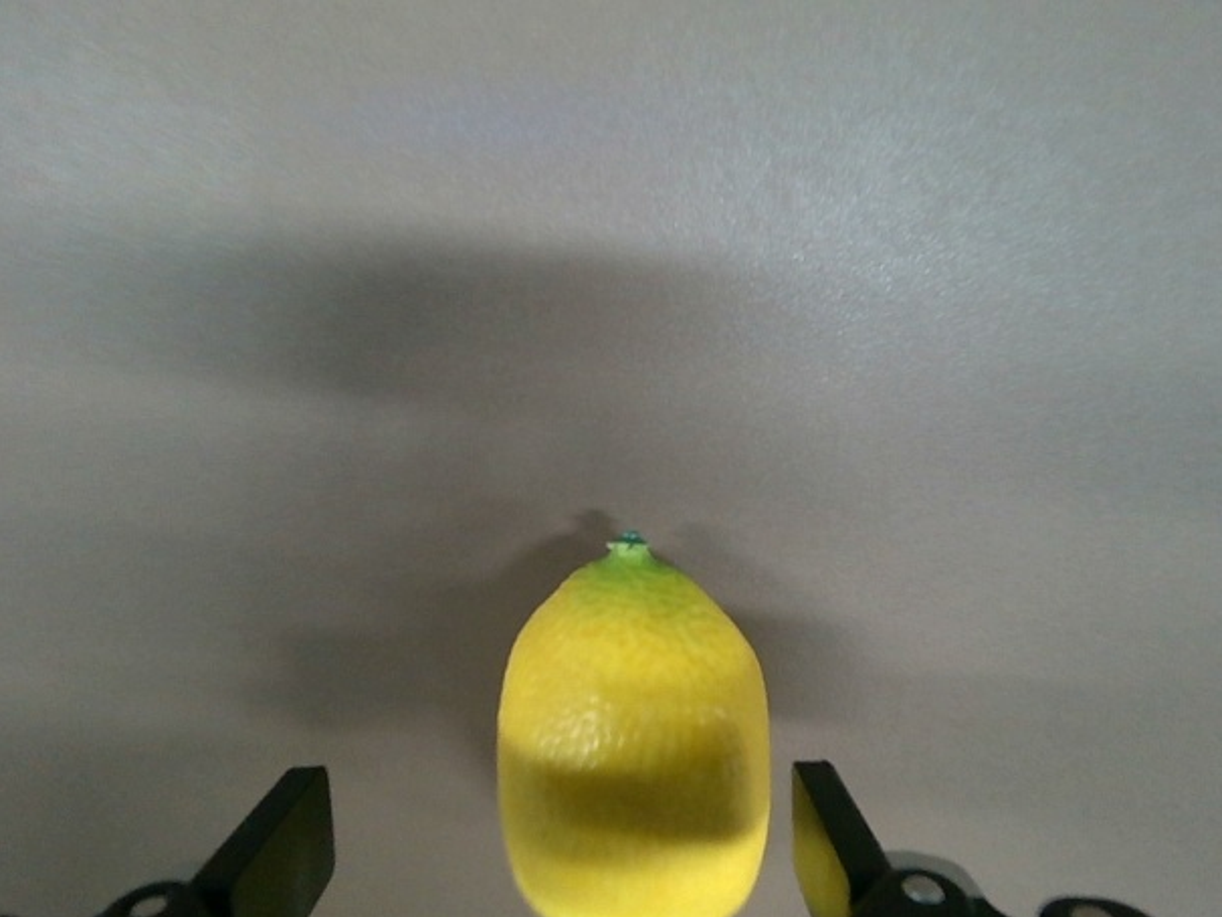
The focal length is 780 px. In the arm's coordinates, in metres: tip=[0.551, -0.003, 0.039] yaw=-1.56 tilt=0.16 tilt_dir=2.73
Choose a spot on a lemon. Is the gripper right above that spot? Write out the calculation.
Lemon: at (631, 752)
Where the gripper would land: (563, 772)
Gap right in the image ~ 0.015 m
Gap up in the image ~ 0.016 m
Image right, in the arm's axes = (cos(yaw), sin(yaw)) = (cos(-1.56), sin(-1.56)) = (0.011, -1.000)
Image up, in the arm's axes = (-sin(yaw), cos(yaw)) = (1.000, 0.011)
Move = gap right * image right + gap up * image up = 0.015 * (0.011, -1.000) + 0.016 * (1.000, 0.011) = (0.016, -0.015) m
Target = tip + move = (0.551, -0.003) + (0.016, -0.015) = (0.567, -0.018) m
Length of the move = sqrt(0.016**2 + (-0.015)**2) = 0.022 m
Lined up (within 0.02 m)? 0.022 >= 0.02, so no
